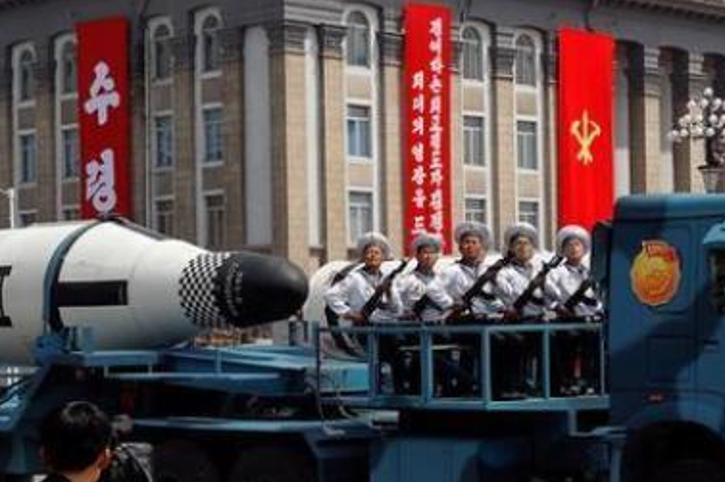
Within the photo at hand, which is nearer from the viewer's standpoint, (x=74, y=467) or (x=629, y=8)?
(x=74, y=467)

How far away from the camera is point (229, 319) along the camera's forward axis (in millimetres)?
19280

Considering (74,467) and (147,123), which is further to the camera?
(147,123)

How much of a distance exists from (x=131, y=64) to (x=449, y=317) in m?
50.0

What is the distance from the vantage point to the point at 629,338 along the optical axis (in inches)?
572

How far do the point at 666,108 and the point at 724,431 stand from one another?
203ft

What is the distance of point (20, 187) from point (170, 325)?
51.2 metres

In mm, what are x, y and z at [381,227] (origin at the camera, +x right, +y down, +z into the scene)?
(613, -429, 63133)

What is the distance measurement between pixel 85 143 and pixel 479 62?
13382 millimetres

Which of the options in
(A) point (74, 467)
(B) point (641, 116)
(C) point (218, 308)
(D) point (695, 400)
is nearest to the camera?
(A) point (74, 467)

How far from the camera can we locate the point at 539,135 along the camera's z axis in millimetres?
68909

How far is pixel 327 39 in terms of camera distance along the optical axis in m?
61.4

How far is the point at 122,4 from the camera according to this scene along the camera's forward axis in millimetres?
65366

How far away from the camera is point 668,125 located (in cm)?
7494

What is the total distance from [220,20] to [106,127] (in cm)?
569

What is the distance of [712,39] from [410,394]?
6031 centimetres

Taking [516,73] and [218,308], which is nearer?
[218,308]

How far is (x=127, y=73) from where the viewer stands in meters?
64.7

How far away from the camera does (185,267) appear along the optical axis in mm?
19417

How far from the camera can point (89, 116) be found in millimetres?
65590

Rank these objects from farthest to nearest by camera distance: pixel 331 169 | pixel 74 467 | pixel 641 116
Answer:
pixel 641 116 → pixel 331 169 → pixel 74 467

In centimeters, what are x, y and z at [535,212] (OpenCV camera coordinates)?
(604, -101, 6910)

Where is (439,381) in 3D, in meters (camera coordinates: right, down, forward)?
(0.63, 1.16, 16.37)
